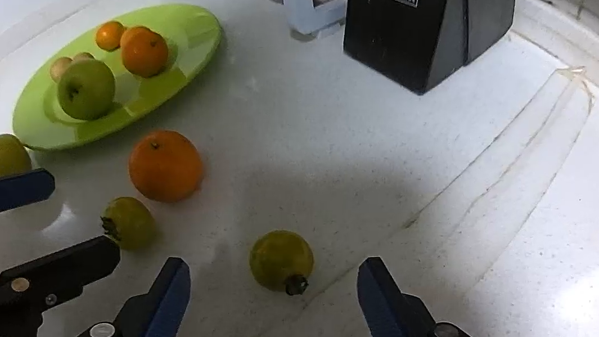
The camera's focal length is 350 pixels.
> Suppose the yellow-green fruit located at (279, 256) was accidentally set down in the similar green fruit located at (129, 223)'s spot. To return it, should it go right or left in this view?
Right
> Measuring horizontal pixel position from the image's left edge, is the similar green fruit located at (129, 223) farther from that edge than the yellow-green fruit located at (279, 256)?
No
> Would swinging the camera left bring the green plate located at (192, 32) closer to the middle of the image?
Yes
